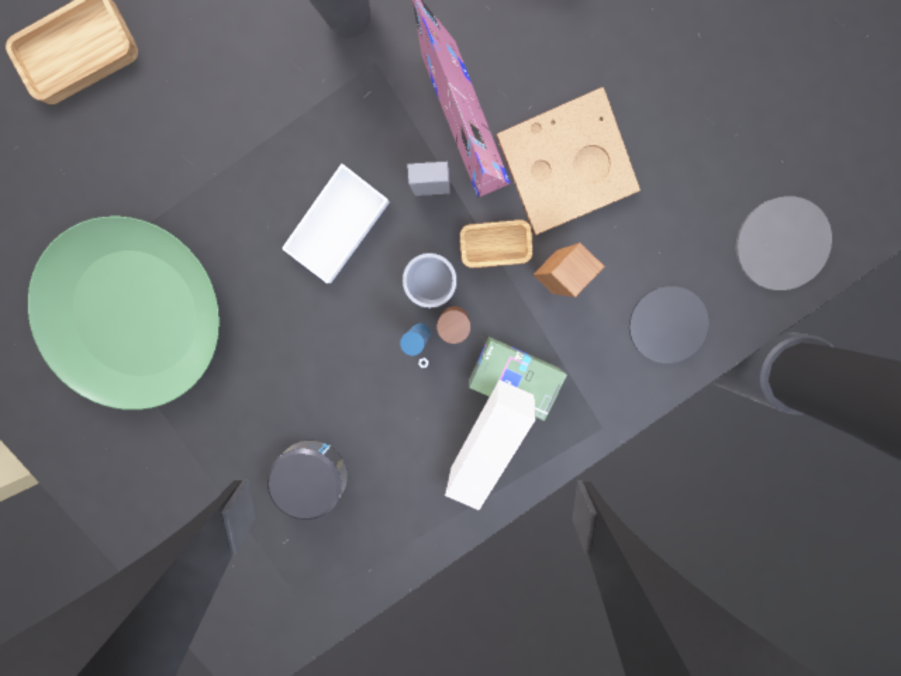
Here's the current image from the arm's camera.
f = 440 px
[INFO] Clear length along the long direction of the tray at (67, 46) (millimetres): 113
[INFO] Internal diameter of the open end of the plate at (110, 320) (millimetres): 213
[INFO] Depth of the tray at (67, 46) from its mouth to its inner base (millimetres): 8
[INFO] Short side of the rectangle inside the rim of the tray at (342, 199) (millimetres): 57
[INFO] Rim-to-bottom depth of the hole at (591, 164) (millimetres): 5
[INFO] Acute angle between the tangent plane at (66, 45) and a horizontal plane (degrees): 0
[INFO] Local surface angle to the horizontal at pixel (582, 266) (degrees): 0
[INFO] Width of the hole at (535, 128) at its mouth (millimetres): 11
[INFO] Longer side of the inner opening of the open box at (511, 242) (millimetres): 67
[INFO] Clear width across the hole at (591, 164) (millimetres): 40
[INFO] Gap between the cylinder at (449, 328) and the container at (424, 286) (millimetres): 8
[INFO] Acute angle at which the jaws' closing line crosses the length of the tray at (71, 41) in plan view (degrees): 26
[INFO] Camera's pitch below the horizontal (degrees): 83
